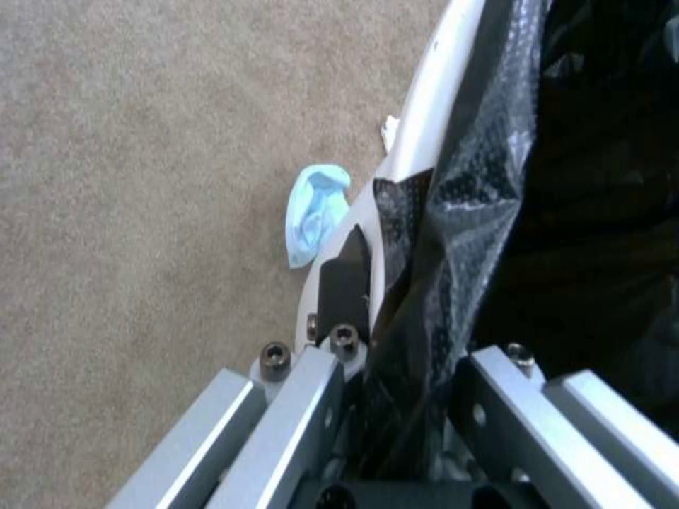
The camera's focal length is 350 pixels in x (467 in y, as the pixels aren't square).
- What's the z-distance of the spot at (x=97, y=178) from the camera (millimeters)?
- 330 millimeters from the camera.
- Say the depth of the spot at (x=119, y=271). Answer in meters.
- Looks like 0.320 meters.
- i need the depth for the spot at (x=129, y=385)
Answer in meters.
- That's 0.301 meters.
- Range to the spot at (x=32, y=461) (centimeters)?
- Roughly 25.9 centimeters.
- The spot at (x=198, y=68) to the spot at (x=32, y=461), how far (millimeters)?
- Approximately 330 millimeters.
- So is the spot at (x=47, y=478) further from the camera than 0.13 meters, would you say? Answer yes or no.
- Yes
